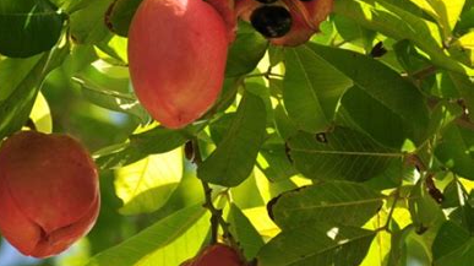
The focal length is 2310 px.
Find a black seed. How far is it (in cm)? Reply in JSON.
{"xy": [271, 21], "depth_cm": 132.9}
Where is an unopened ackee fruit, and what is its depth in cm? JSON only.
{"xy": [176, 54], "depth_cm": 125.0}
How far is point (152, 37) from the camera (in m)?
1.257
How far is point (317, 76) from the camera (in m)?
1.418
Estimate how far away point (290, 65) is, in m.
1.429
